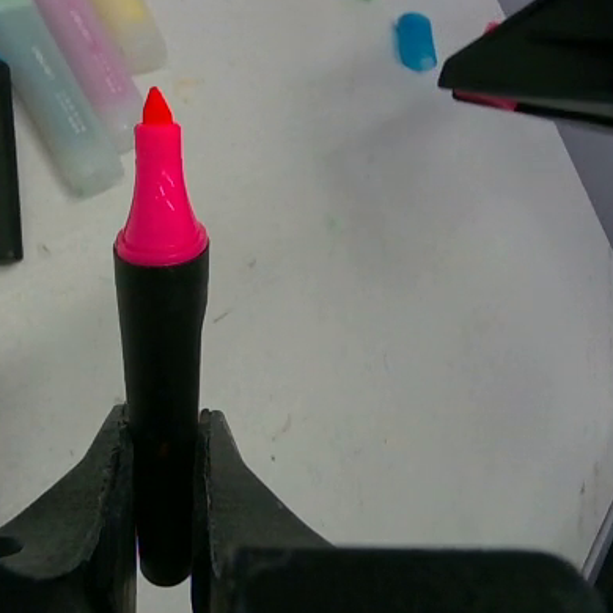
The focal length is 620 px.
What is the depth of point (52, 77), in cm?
22.9
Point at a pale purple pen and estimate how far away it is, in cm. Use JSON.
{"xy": [82, 46], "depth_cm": 24.0}
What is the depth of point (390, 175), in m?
0.360
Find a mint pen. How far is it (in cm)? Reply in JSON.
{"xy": [36, 93], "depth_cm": 22.7}
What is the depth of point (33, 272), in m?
0.225
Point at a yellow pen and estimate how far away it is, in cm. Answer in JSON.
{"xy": [115, 0], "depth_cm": 25.5}
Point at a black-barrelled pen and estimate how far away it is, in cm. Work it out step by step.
Location: (162, 330)
Endpoints: (121, 337), (200, 337)
Size in the image = 200 - 121 = 79 px
Physical size ~ 1.4 cm
Distance = focal length * physical size / size in the image = 620 * 1.4 / 79 = 11.0 cm
